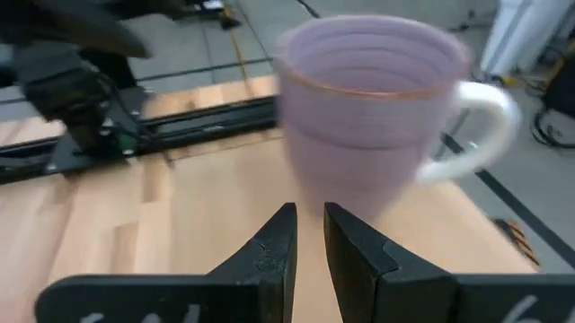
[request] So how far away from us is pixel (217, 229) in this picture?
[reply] Its depth is about 35.6 cm.
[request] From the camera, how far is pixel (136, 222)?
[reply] 37.0 cm, roughly.
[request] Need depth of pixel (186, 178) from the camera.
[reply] 42.0 cm.
